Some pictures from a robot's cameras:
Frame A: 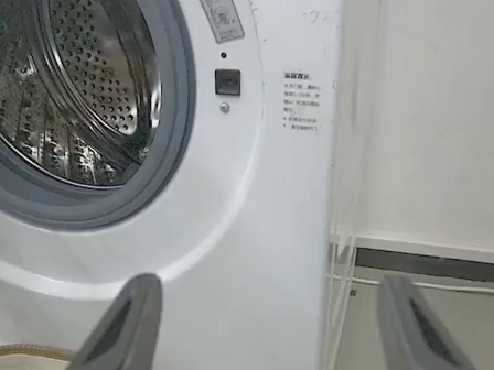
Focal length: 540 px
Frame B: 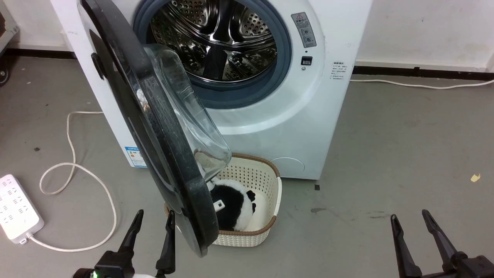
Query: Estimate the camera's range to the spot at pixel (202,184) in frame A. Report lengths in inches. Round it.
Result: 20 inches
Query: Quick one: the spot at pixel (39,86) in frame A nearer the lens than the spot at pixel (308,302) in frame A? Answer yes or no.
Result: no
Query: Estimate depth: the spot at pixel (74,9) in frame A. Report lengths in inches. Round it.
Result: 33 inches
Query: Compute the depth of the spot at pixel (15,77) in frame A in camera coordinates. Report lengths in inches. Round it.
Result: 29 inches
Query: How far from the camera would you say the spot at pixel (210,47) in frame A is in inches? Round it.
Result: 19 inches
